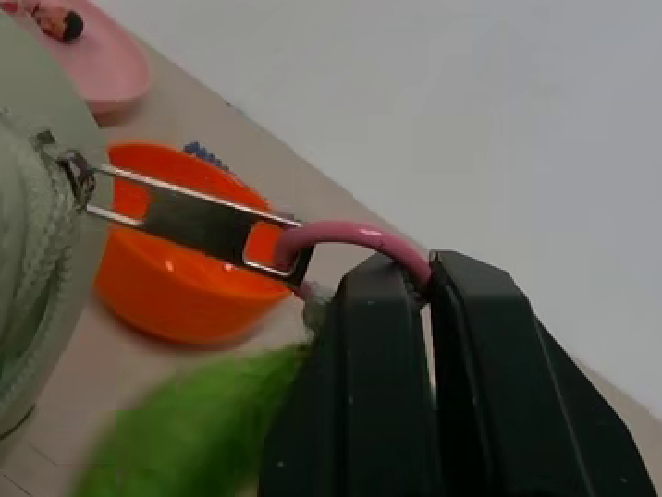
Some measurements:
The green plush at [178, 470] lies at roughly 0.11 m from the camera.
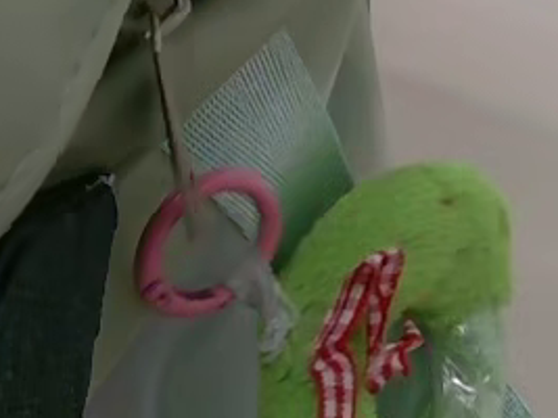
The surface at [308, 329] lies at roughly 0.13 m from the camera.
